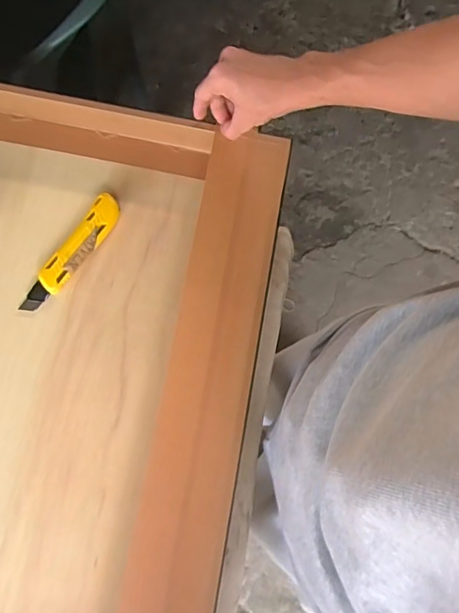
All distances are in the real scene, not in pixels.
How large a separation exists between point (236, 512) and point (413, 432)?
336mm

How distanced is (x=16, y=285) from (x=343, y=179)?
45.84 inches

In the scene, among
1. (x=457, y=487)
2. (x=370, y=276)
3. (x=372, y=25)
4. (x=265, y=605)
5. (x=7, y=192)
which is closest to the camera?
(x=457, y=487)

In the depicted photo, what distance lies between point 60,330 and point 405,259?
3.778ft

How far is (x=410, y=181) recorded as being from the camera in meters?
1.489

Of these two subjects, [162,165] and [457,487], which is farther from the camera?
[162,165]

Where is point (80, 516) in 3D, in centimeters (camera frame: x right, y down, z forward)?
(-15.7, 22.0, 50.8)

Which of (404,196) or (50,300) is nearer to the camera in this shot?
(50,300)

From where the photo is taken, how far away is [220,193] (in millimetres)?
545

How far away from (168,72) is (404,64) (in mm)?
1233

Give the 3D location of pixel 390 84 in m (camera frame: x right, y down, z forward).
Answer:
(0.134, -0.184, 0.402)

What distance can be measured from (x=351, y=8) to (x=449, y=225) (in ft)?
2.666

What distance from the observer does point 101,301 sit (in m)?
0.553

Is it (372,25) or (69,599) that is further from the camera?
(372,25)

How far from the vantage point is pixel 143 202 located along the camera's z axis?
0.580 meters

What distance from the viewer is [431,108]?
0.397 meters

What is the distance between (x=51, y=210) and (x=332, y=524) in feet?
1.502

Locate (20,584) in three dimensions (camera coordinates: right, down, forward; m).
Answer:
(-0.212, 0.282, 0.492)

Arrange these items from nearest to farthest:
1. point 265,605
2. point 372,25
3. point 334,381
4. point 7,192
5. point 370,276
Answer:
1. point 334,381
2. point 7,192
3. point 265,605
4. point 370,276
5. point 372,25

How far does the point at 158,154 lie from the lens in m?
0.600

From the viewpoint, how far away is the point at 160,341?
0.549 meters

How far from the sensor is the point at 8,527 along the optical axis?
498 millimetres

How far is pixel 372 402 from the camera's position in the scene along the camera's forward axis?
0.324 m
